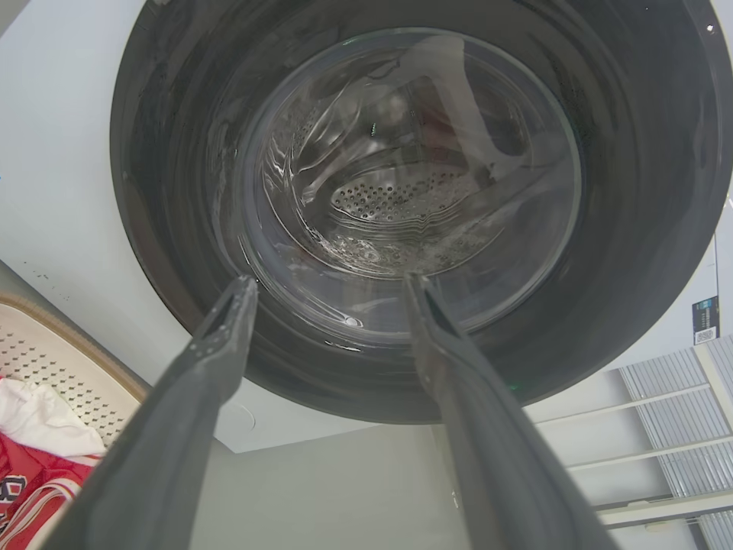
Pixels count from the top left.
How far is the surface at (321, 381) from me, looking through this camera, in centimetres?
43.9 centimetres

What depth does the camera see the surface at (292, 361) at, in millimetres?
429 millimetres

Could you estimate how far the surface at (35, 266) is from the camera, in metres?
0.428 metres

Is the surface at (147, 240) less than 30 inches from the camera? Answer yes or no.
yes

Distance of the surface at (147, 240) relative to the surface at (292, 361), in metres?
0.202 metres

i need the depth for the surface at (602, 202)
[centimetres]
30.3 centimetres

